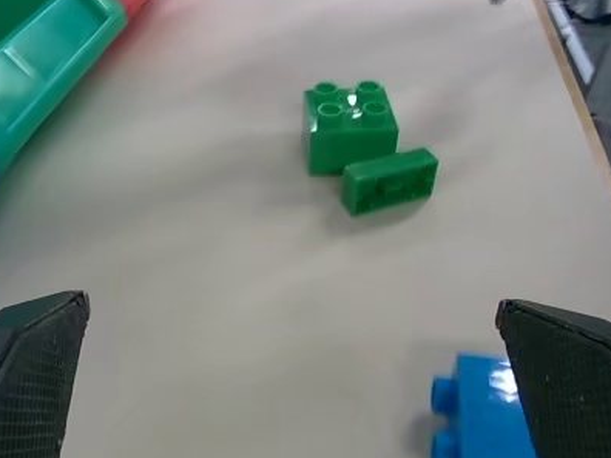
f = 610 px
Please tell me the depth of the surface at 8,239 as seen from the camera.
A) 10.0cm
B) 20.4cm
B) 20.4cm
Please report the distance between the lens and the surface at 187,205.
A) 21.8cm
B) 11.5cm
A) 21.8cm
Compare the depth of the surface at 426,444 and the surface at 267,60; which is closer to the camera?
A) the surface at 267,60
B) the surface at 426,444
B) the surface at 426,444
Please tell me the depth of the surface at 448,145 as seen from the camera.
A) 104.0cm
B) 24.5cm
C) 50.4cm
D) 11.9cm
B) 24.5cm
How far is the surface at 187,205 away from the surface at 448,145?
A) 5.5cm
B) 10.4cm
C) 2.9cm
B) 10.4cm
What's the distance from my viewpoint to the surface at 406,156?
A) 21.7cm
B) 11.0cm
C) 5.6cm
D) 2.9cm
A) 21.7cm
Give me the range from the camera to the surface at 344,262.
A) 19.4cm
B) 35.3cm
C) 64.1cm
A) 19.4cm
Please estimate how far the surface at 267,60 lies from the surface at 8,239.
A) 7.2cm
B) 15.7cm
B) 15.7cm
